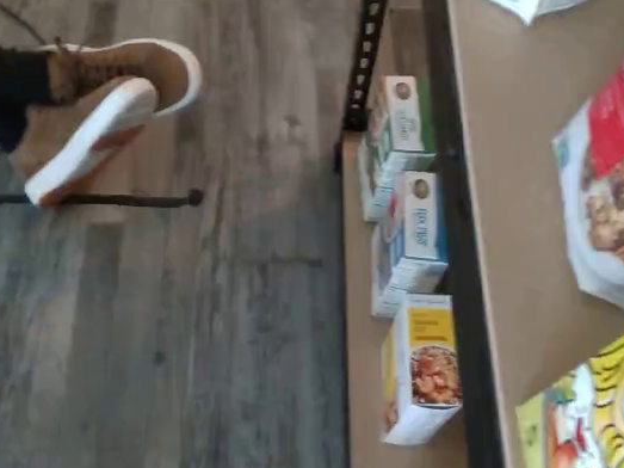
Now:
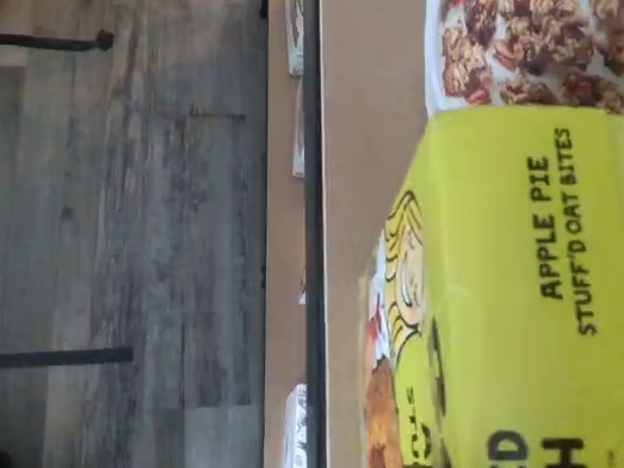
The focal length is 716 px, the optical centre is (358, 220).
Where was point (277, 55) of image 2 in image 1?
[352, 204]
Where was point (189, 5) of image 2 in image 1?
[269, 163]
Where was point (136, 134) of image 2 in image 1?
[223, 281]
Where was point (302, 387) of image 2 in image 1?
out of view
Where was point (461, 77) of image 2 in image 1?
[608, 235]
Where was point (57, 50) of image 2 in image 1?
[153, 207]
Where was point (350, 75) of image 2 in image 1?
[503, 234]
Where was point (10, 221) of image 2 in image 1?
[107, 367]
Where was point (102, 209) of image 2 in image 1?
[191, 353]
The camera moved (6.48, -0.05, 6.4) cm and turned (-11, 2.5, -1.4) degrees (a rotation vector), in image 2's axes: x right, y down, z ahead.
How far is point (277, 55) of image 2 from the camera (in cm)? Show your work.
Same point in image 1: (352, 204)
Lens distortion: small
Corrected for the turn = (352, 204) rotated by (11, -2.5, 1.4) degrees = (322, 63)
Parallax in x = 322 − 277 = 45 px
Pixels from centre = 322 − 358 = -36 px
Depth = (focal length × move right − pixels from centre × move ahead) ÷ parallax = (716 × 6.48 − (-36) × 6.4) ÷ 45 = (4639.68 − (-230.4)) ÷ 45 = 4870.08 ÷ 45 = 108.2 cm
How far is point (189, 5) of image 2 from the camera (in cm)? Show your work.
Same point in image 1: (269, 163)
Lens distortion: small
Corrected for the turn = (269, 163) rotated by (11, -2.5, 1.4) degrees = (236, 17)
Parallax in x = 236 − 189 = 47 px
Pixels from centre = 236 − 358 = -122 px
Depth = (focal length × move right − pixels from centre × move ahead) ÷ parallax = (716 × 6.48 − (-122) × 6.4) ÷ 47 = (4639.68 − (-780.8)) ÷ 47 = 5420.48 ÷ 47 = 115.3 cm
